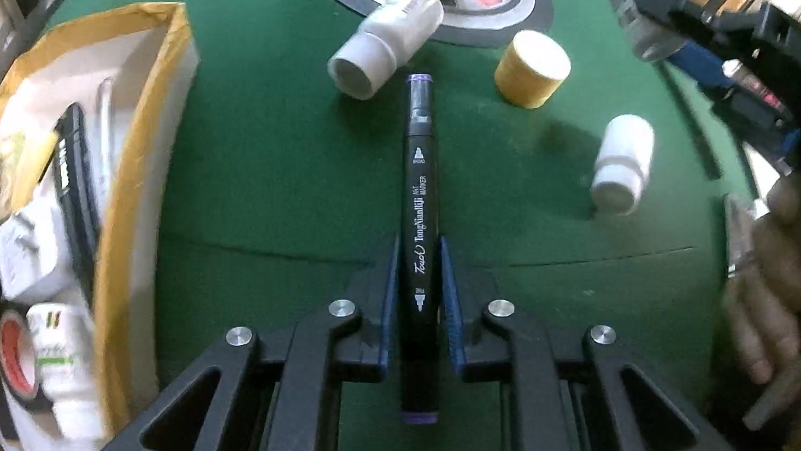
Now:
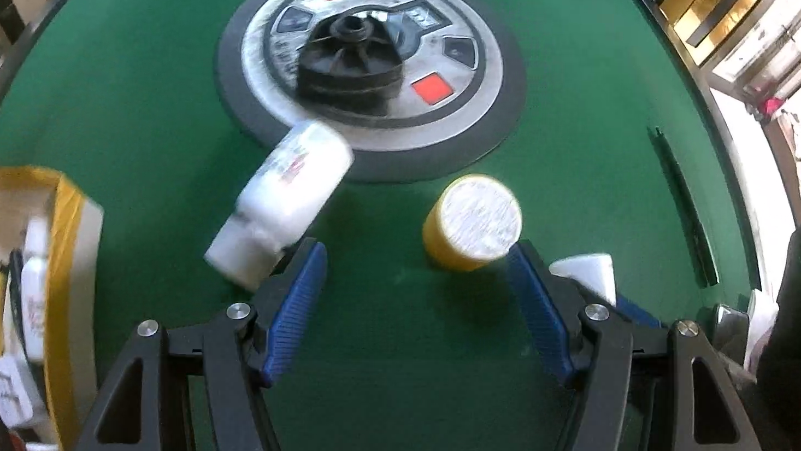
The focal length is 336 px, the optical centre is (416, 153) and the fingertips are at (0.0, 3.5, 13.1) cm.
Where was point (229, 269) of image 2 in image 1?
[358, 65]
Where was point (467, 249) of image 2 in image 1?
[538, 68]
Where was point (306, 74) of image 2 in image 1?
out of view
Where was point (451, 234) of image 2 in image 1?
[524, 59]
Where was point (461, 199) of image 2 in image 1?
[528, 40]
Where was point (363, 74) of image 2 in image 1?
out of view
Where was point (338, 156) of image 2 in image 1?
[438, 8]
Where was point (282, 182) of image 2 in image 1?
[401, 12]
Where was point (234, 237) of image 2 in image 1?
[360, 46]
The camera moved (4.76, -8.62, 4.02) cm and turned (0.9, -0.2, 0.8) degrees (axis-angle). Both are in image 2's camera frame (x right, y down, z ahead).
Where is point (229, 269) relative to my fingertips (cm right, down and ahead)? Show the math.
In image 1: (358, 65)
Lens distortion: too large to triangulate
Estimated depth ≈ 11.8 cm
Right of the camera ≈ -7.8 cm
Down from the camera ≈ 4.8 cm
Offset = (right, down, depth) - fingertips = (-7.8, 4.8, 11.8) - (0.0, 3.5, 13.1) = (-7.8, 1.3, -1.3) cm
Between the fingers? no
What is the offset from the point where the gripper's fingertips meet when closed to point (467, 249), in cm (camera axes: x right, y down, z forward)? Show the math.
In image 1: (538, 68)
Lens distortion: small
Without the rotation = (538, 68) rotated by (-0.9, 0.2, -0.8) degrees = (538, 72)
Parallax in y = 72 - 249 = -177 px
Pixels from centre = 72 - 153 = -81 px
Depth = (focal length · move down - pixels from centre · move ahead) / parallax = (336 · (-8.62) - (-81) · 4.02) / (-177) = (-2896.32 - (-325.62)) / (-177) = -2570.7 / (-177) = 14.5 cm
Right of the camera ≈ 2.3 cm
Down from the camera ≈ 4.3 cm
Offset = (right, down, depth) - fingertips = (2.3, 4.3, 14.5) - (0.0, 3.5, 13.1) = (2.3, 0.8, 1.4) cm
Between the fingers? maybe
